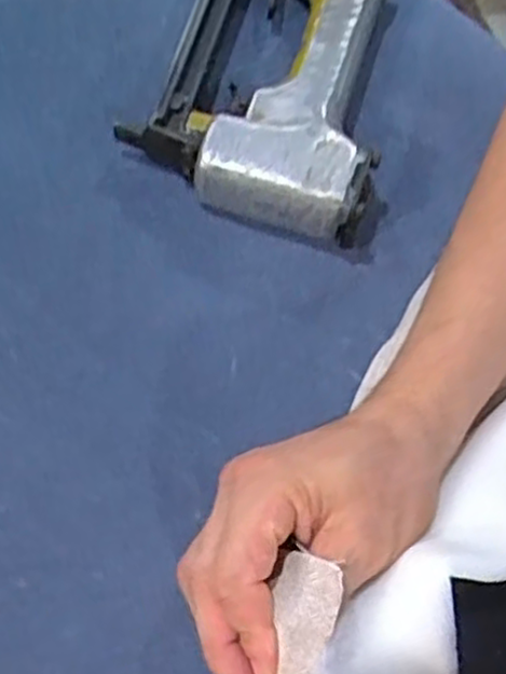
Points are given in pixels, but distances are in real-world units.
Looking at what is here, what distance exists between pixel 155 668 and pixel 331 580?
0.382 ft

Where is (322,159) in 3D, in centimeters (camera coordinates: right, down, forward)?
(3.5, -9.0, 43.4)

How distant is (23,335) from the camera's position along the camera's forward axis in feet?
1.413

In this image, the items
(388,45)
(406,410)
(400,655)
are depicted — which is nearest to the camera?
(400,655)

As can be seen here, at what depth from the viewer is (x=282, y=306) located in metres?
0.447

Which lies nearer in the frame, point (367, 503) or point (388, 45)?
point (367, 503)

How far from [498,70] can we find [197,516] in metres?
0.321

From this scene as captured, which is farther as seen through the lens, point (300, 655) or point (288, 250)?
point (288, 250)

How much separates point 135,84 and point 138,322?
143 millimetres

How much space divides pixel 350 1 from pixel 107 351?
0.786 ft

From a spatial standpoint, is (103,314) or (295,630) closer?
(295,630)

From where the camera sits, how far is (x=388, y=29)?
0.502 meters

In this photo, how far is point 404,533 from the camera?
33.2cm

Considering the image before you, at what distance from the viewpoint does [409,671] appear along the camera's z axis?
1.000 feet

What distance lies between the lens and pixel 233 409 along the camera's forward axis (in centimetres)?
42.4

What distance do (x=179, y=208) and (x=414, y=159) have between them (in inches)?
5.46

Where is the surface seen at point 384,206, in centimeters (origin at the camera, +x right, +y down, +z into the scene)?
(7.4, -7.2, 47.1)

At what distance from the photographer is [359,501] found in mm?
327

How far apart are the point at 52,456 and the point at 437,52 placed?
1.080 ft

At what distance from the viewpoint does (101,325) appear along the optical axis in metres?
0.435

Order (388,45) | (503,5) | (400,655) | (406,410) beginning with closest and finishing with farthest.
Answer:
(400,655)
(406,410)
(388,45)
(503,5)

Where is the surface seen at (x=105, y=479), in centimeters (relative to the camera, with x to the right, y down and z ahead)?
(-7.7, 7.5, 40.7)

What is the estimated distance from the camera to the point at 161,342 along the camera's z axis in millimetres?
433
